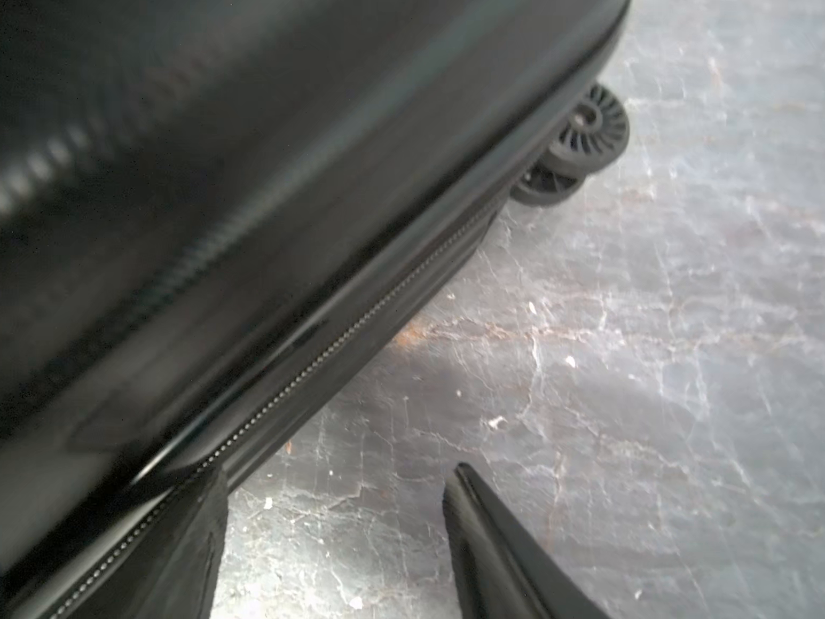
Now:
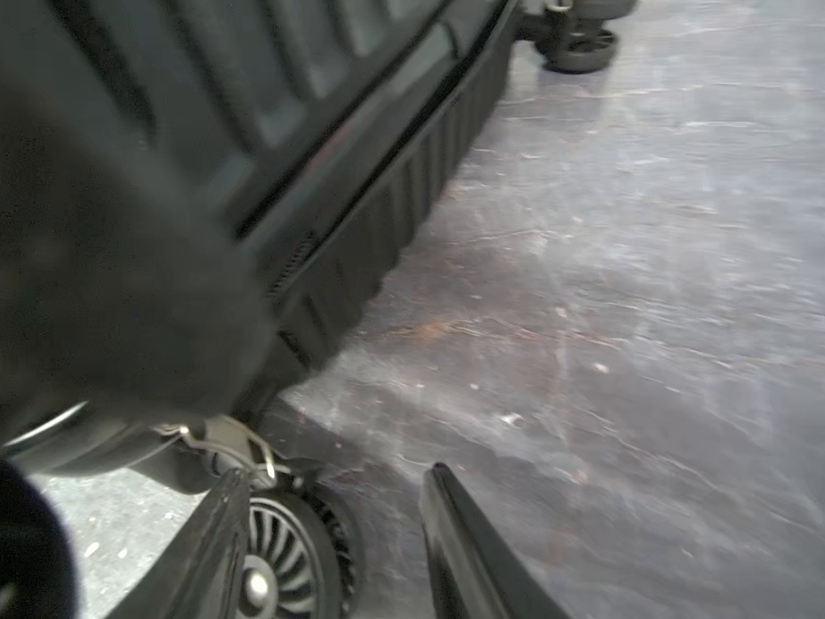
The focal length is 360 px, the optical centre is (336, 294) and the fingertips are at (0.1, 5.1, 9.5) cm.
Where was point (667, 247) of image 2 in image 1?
[619, 234]
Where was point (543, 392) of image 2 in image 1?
[522, 391]
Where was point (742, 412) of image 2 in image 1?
[685, 391]
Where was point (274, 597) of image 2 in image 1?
out of view
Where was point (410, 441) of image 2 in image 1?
[403, 458]
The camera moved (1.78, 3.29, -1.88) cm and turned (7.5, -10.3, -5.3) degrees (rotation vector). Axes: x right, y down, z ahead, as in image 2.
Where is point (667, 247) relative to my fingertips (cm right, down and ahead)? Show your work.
Same point in image 1: (619, 234)
Lens distortion: small
Corrected for the turn = (619, 234) rotated by (-7.5, 10.3, 5.3) degrees = (742, 309)
Parallax in x = 742 − 667 = 75 px
Pixels from centre = 742 − 336 = 406 px
Depth = (focal length × move right − pixels from centre × move ahead) / parallax = (360 × 1.78 − 406 × (-1.88)) / 75 = (640.8 − (-763.28)) / 75 = 1404.08 / 75 = 18.7 cm
Right of the camera ≈ 17.2 cm
Down from the camera ≈ -2.2 cm
From the fingertips = (right, down, depth) − fingertips = (17.2, -2.2, 18.7) − (0.1, 5.1, 9.5) = (17.1, -7.3, 9.2) cm
Would the fingertips close on that exact spot? no
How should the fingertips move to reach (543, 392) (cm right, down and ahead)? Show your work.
Same point in image 1: (522, 391)
Lens distortion: small
Corrected for the turn = (522, 391) rotated by (-7.5, 10.3, 5.3) degrees = (612, 483)
Parallax in y = 483 − 392 = 91 px
Pixels from centre = 483 − 294 = 189 px
Depth = (focal length × move down − pixels from centre × move ahead) / parallax = (360 × 3.29 − 189 × (-1.88)) / 91 = (1184.4 − (-355.32)) / 91 = 1539.72 / 91 = 16.9 cm
Right of the camera ≈ 9.7 cm
Down from the camera ≈ 4.3 cm
From the fingertips = (right, down, depth) − fingertips = (9.7, 4.3, 16.9) − (0.1, 5.1, 9.5) = (9.6, -0.8, 7.4) cm
Would the fingertips close on that exact spot? no
